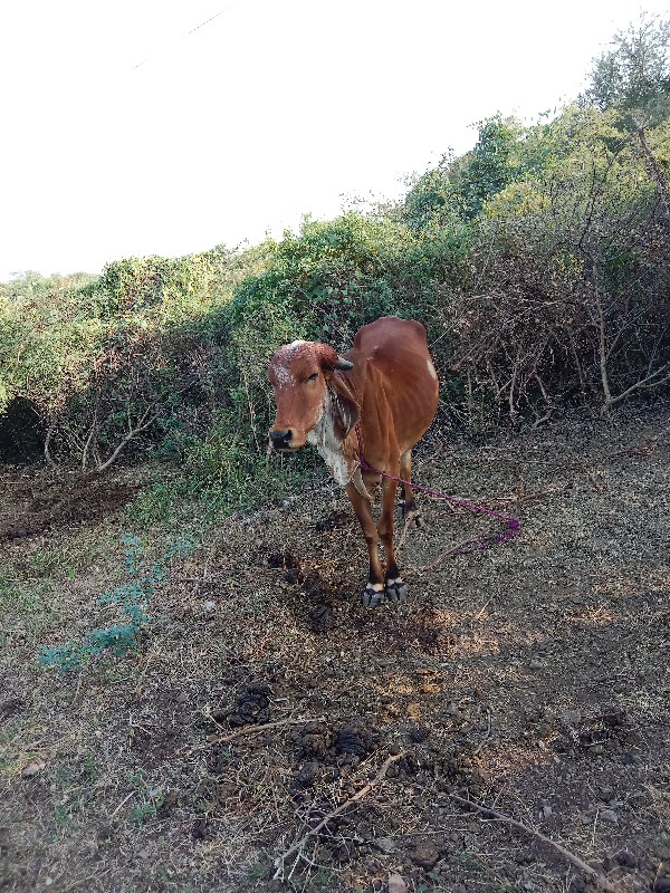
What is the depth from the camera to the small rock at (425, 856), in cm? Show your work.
Edge pixels: (427, 838), (427, 869)
Real span across the line of sight ≈ 12.1 cm
Span in the image = 869 − 838 = 31 px
Focal length ≈ 620 px
Distance from the camera = focal length × real span / span in the image = 620 × 12.1 / 31 = 242.0 cm
